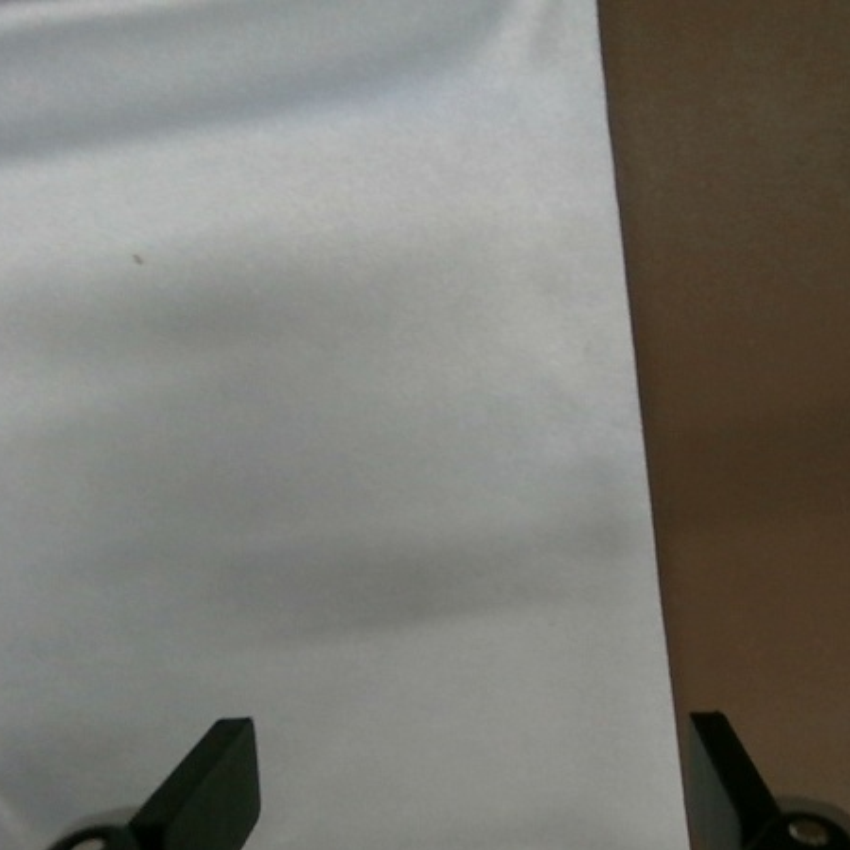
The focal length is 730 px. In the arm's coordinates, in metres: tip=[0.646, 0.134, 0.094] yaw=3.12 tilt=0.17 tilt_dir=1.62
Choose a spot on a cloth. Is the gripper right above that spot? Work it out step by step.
Cloth: pixel (280, 452)
Going straight down, the gripper lands at: (484, 546)
Gap right in the picture ≈ -0.068 m
Gap up in the picture ≈ 0.036 m
Picture right, in the arm's axes = (cos(yaw), sin(yaw)) = (cos(3.12), sin(3.12)) = (-1.000, 0.022)
Picture up, in the arm's axes = (-sin(yaw), cos(yaw)) = (-0.022, -1.000)
Move = gap right × picture right + gap up × picture up = -0.068 × (-1.000, 0.022) + 0.036 × (-0.022, -1.000) = (0.067, -0.037) m
Target = tip + move = (0.646, 0.134) + (0.067, -0.037) = (0.713, 0.097) m
Length of the move = √(0.067² + (-0.037)²) = 0.077 m
Lined up (within 0.02 m)? 0.077 ≥ 0.02, so no
